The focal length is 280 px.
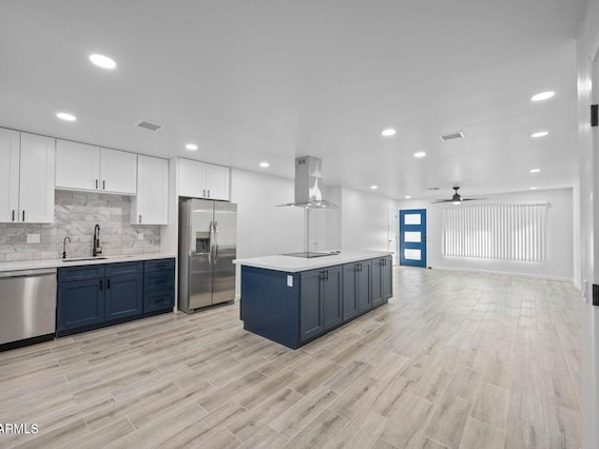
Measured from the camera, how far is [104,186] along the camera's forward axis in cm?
401

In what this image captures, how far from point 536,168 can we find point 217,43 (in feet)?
18.8

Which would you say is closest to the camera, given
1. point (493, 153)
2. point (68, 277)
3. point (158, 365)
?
point (158, 365)

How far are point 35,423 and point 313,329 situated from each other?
8.04ft

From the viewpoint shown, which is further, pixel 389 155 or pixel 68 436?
pixel 389 155

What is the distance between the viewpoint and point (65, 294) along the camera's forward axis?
342cm

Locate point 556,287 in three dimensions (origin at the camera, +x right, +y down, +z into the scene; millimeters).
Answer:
(6089, 1487, 6517)

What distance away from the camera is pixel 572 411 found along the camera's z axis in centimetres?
208

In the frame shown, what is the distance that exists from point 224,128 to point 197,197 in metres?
1.98

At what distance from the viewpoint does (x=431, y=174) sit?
5598 mm

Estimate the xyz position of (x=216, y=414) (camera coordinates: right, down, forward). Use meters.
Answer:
(-0.61, 1.40, 2.04)

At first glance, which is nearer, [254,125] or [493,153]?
[254,125]

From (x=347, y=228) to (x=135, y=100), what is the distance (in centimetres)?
586

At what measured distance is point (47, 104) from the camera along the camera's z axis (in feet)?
8.61

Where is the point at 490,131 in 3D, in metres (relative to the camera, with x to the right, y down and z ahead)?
(2.21, -1.08, 3.18)

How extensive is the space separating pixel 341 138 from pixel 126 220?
3665mm

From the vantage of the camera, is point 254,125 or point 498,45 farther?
point 254,125

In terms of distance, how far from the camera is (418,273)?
8.48 m

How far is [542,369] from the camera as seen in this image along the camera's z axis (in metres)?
2.71

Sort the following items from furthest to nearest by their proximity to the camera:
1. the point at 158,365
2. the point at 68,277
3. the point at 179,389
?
the point at 68,277 > the point at 158,365 > the point at 179,389

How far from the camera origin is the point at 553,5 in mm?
1420

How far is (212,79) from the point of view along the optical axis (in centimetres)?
216

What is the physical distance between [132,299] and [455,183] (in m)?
6.96
